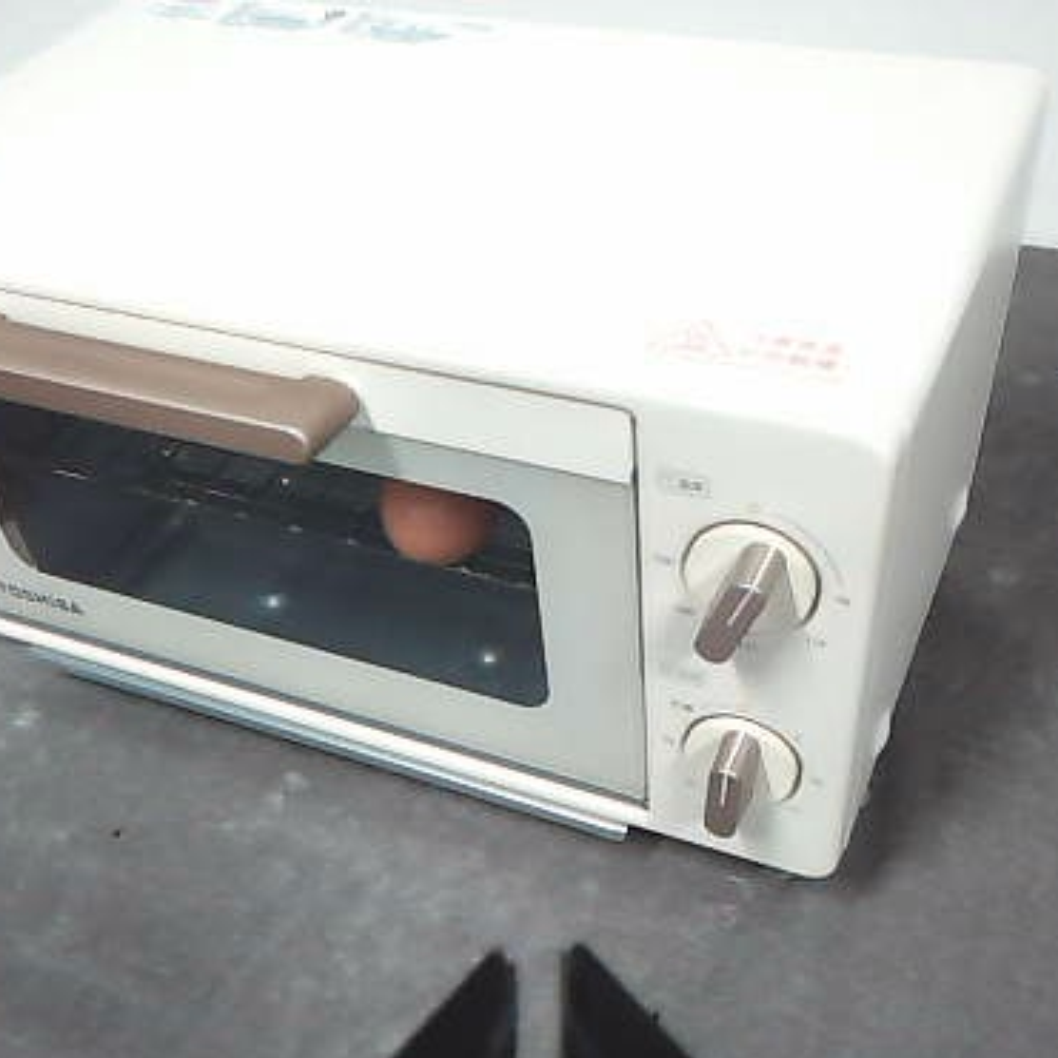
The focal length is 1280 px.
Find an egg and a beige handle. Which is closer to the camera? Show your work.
Egg: at (434, 526), depth ≈ 40.7 cm
Beige handle: at (175, 397), depth ≈ 34.9 cm
Comparison: 34.9 < 40.7
Closer to the camera: beige handle
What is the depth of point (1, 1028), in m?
0.435
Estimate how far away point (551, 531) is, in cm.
35.7
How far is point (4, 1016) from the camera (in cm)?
43.8
